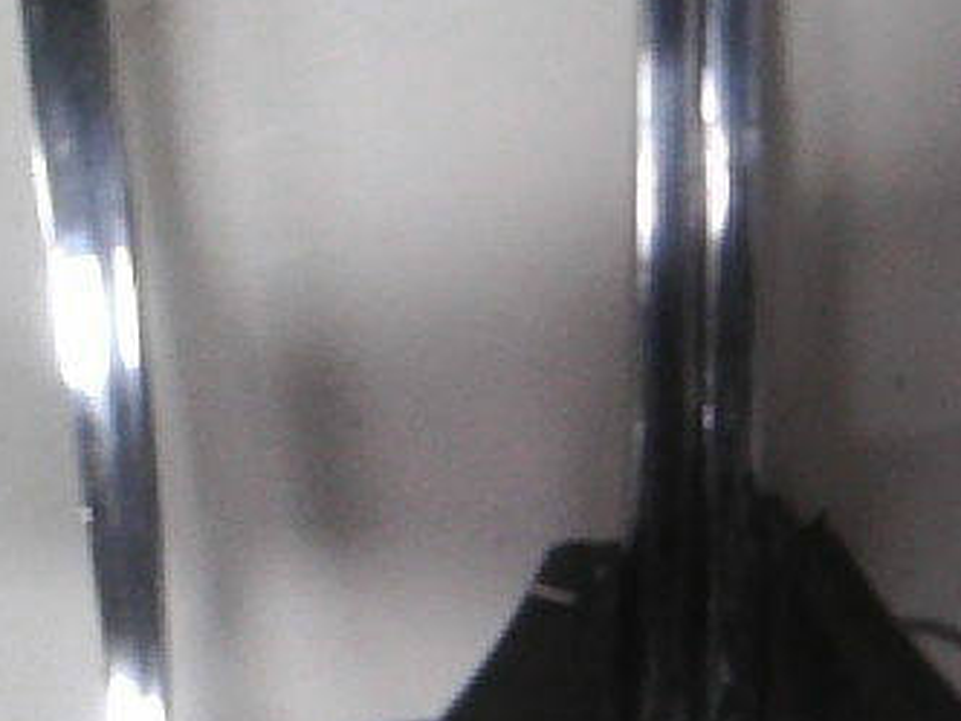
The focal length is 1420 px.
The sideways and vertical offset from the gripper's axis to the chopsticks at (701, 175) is 0.1 cm left and 3.7 cm up.
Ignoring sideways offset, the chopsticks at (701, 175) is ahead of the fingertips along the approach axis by 1.3 cm.
